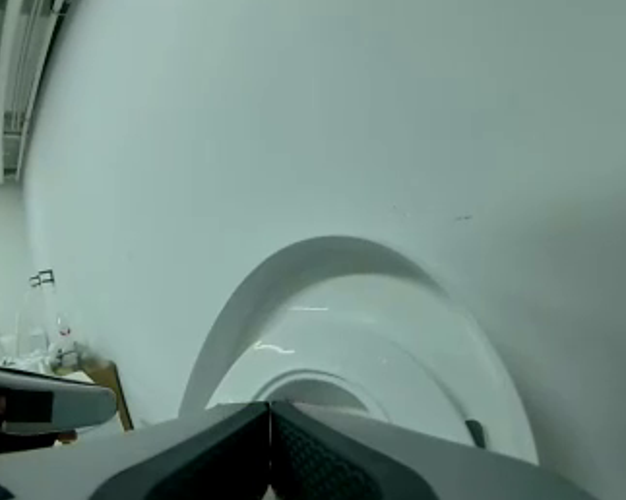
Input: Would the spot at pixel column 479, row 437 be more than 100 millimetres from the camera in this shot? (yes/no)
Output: yes
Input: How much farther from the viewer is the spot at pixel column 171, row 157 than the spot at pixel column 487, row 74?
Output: The spot at pixel column 171, row 157 is 305 millimetres farther back.
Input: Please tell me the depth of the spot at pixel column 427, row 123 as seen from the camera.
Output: Approximately 283 millimetres.
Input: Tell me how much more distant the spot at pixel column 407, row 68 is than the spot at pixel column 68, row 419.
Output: I'd say 173 millimetres.
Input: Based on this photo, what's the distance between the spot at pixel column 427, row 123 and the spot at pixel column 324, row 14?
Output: 207 millimetres or so.
